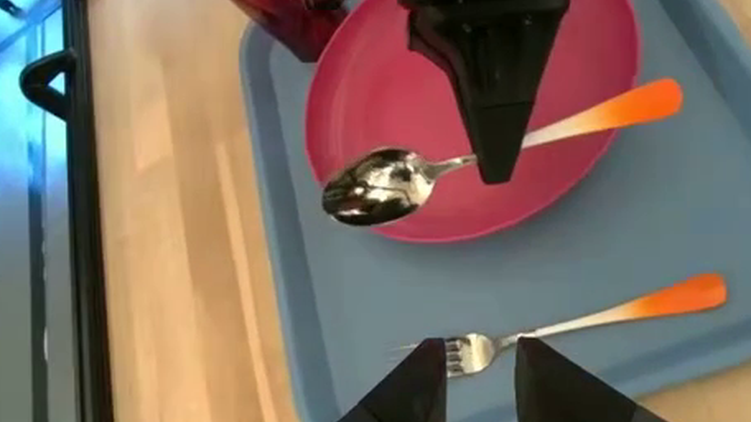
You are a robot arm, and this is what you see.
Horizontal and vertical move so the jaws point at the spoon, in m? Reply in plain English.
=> Relative to where the gripper currently aims, the spoon lies 0.031 metres to the left and 0.010 metres up.
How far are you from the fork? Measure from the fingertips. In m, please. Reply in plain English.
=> Measured from the fingertips, the fork is 0.256 metres away.
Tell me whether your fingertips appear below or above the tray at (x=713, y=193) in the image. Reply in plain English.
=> The fingertips appear below the tray at (x=713, y=193) in the image.
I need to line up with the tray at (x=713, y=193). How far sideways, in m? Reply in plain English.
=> Taken left-right from the claw, the tray is located 0.169 metres to the right.
